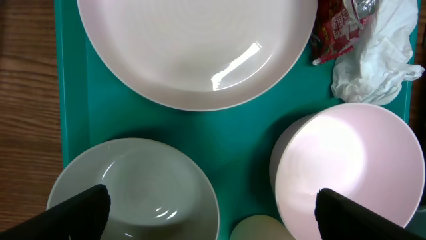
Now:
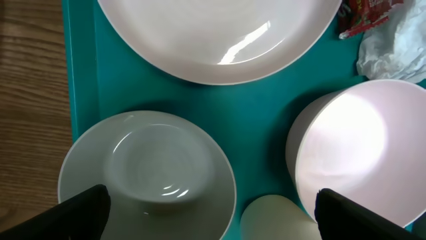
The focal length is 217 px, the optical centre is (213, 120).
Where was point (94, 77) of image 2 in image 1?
[85, 105]
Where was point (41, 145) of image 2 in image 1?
[33, 171]
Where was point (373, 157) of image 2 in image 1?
[354, 174]
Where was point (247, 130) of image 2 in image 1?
[232, 152]
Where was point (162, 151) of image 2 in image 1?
[150, 174]
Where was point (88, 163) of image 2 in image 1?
[77, 188]
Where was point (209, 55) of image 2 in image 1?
[196, 82]
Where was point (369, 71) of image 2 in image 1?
[341, 94]
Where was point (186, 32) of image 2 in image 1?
[171, 63]
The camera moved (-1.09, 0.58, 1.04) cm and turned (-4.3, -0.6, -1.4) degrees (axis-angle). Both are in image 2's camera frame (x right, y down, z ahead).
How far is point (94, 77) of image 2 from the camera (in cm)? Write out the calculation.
Same point in image 1: (85, 105)
Lens distortion: small
With the camera's turn undone = (85, 105) rotated by (4.3, 0.6, 1.4) degrees = (88, 86)
Disparity in y = 86 − 77 = 9 px, too small to triangulate
Estimated depth ≈ 17.3 cm
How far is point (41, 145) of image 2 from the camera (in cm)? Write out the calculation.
Same point in image 1: (33, 171)
Lens distortion: small
With the camera's turn undone = (33, 171) rotated by (4.3, 0.6, 1.4) degrees = (38, 149)
Disparity in y = 149 − 145 = 4 px, too small to triangulate
Estimated depth ≈ 18.5 cm
